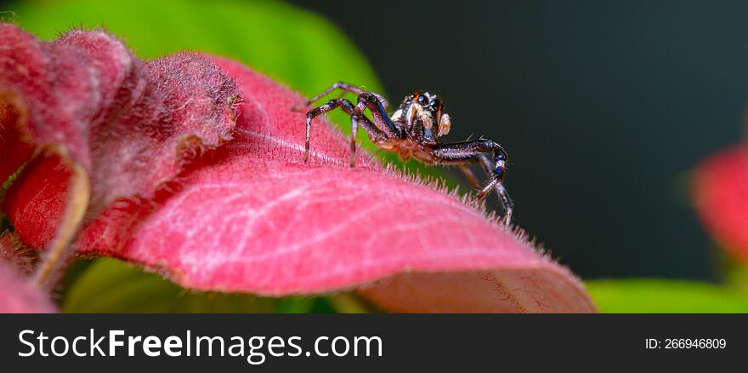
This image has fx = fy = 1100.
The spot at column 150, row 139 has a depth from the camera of 6 centimeters.
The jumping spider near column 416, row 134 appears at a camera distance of 8 centimeters.
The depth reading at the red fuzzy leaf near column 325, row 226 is 5 centimeters.
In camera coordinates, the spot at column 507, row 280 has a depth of 6 centimeters.
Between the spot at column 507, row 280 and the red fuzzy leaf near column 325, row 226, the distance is 1 centimeter.
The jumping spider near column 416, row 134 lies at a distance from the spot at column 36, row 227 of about 3 centimeters.
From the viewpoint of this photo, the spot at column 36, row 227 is 6 centimeters away.
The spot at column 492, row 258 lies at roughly 5 centimeters from the camera.
